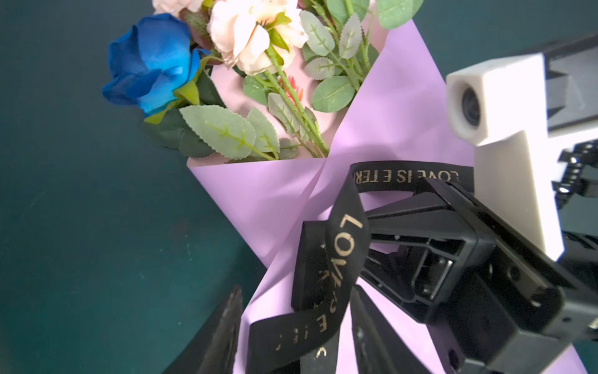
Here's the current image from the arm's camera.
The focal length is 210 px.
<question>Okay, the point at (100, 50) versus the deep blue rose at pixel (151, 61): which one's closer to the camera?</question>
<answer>Measured from the camera, the closer of the point at (100, 50) and the deep blue rose at pixel (151, 61) is the deep blue rose at pixel (151, 61).</answer>
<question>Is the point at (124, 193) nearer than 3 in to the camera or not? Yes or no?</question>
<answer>No.</answer>
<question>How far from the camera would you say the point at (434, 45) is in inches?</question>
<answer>The camera depth at the point at (434, 45) is 9.0 in.</answer>
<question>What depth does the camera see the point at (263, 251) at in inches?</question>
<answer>Measured from the camera, the point at (263, 251) is 6.5 in away.</answer>
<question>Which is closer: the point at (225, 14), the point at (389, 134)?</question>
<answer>Of the two, the point at (225, 14) and the point at (389, 134), the one nearest the camera is the point at (225, 14).</answer>
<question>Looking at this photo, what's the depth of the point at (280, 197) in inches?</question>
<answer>The photo places the point at (280, 197) at a depth of 6.5 in.</answer>
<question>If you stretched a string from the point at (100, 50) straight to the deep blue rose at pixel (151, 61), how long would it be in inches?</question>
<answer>The segment joining the point at (100, 50) and the deep blue rose at pixel (151, 61) has a length of 3.7 in.</answer>
